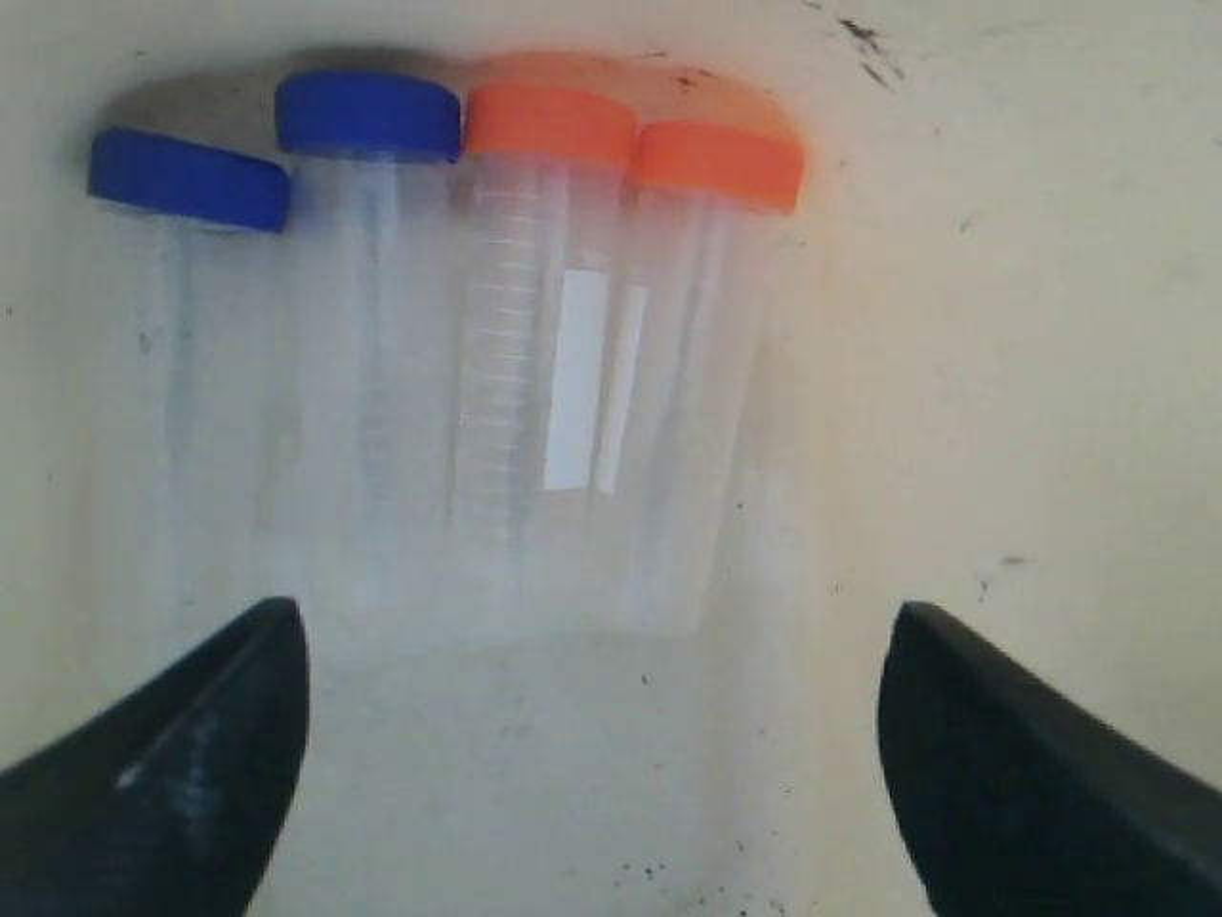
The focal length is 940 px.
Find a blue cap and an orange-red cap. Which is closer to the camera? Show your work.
Blue cap: pixel (142, 170), depth ≈ 16.7 cm
Orange-red cap: pixel (749, 167), depth ≈ 19.0 cm
Comparison: 16.7 < 19.0
Answer: blue cap
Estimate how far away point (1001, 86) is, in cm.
12.9
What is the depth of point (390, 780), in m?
0.218
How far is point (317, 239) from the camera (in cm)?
20.0
